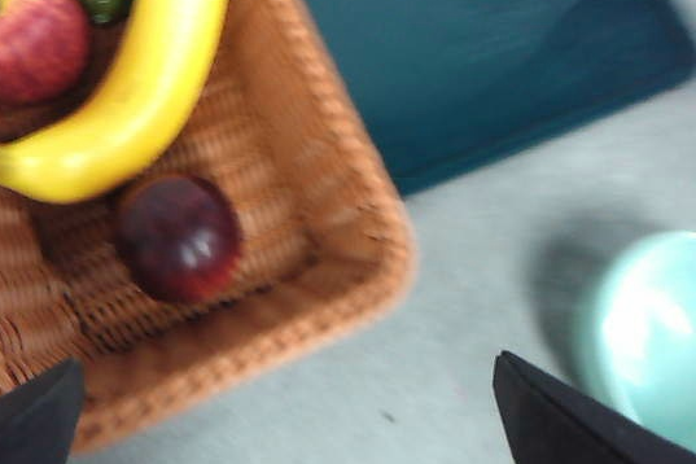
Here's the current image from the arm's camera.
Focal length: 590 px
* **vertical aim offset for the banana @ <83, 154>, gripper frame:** up: 10 mm
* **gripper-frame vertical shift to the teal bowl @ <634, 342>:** down: 111 mm
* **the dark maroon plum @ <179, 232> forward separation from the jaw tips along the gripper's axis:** 129 mm
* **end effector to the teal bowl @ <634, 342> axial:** 195 mm
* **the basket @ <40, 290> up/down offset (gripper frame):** down: 56 mm
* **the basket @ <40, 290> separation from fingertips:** 201 mm
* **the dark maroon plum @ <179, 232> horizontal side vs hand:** left
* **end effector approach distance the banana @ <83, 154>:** 155 mm
